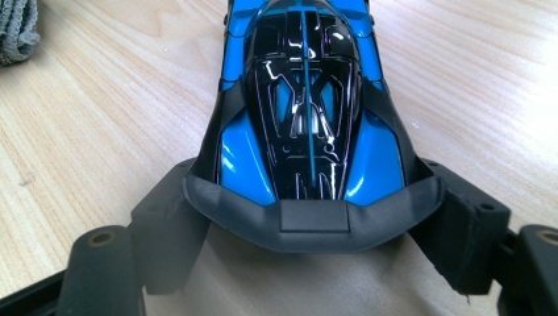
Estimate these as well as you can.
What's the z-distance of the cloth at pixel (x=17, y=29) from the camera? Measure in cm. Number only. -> 13.9
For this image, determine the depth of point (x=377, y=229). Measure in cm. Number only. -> 6.2
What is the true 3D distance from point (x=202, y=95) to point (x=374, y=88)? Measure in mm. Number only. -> 81
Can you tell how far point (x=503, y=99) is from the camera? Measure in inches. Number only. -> 5.2
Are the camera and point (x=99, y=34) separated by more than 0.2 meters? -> no
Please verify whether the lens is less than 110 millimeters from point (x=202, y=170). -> yes
